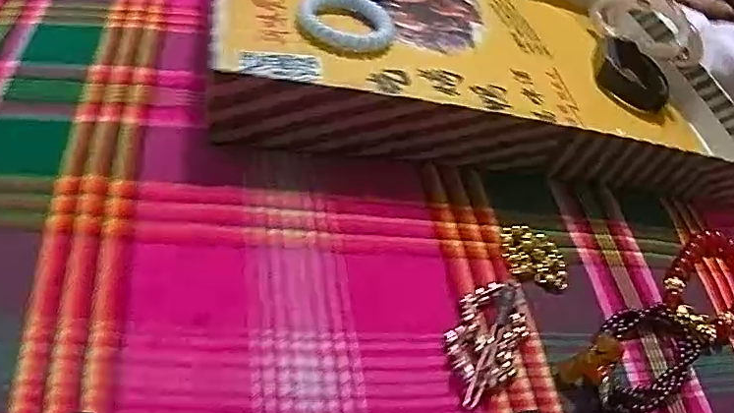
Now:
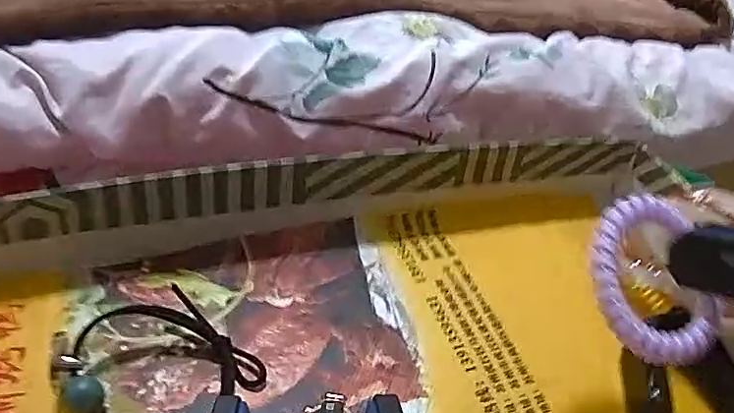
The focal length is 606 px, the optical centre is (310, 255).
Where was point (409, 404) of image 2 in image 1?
[475, 24]
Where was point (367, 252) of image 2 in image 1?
out of view
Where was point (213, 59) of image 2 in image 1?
out of view
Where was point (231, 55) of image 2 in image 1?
out of view
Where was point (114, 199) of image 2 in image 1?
out of view
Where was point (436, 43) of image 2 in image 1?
out of view
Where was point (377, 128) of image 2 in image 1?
out of view
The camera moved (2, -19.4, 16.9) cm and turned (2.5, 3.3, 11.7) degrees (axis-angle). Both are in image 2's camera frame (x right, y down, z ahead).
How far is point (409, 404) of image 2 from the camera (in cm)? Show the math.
Same point in image 1: (475, 24)
Lens distortion: too large to triangulate
Depth ≈ 19.2 cm
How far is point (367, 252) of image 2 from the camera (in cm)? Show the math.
Same point in image 1: out of view, so can't triangulate
Depth ≈ 24.0 cm
